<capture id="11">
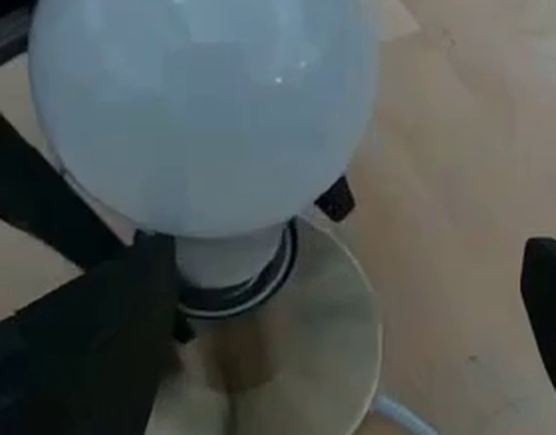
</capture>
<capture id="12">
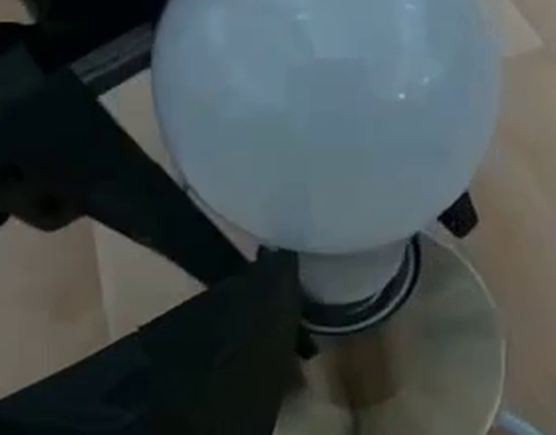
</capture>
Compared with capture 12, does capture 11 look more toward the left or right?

right

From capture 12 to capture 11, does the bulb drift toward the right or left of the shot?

left

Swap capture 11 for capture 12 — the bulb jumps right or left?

right

